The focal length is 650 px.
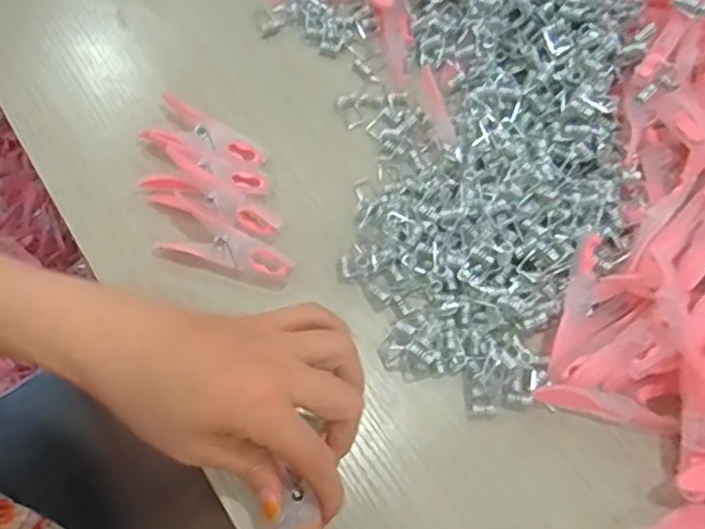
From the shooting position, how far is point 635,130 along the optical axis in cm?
43.4

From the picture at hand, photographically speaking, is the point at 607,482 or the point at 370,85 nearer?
the point at 607,482

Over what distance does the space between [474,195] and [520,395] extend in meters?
0.120

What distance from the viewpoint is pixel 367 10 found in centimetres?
46.6

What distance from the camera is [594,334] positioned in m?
0.392

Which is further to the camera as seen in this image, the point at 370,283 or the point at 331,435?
the point at 370,283

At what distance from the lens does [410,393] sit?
366mm

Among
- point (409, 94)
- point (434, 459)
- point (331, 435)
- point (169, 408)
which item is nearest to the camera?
point (169, 408)

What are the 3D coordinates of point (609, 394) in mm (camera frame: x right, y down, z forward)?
(133, 70, 377)

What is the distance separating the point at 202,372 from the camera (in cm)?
28.1

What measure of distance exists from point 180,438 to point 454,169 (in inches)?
9.32

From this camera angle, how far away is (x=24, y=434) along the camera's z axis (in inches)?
19.47

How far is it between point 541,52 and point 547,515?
284 millimetres

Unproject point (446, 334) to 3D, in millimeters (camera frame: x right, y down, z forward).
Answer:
(50, 40, 378)

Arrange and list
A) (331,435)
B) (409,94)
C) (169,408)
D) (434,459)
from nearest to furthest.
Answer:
1. (169,408)
2. (331,435)
3. (434,459)
4. (409,94)

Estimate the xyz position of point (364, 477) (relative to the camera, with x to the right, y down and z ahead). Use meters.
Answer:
(0.005, 0.112, 0.343)

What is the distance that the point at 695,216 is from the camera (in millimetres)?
412

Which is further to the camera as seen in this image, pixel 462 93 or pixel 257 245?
pixel 462 93

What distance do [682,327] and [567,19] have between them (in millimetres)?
209

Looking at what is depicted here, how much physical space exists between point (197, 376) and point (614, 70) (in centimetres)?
32.6

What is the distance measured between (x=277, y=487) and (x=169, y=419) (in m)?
0.062

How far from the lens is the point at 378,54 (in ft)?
1.501

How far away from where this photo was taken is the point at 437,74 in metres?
0.456
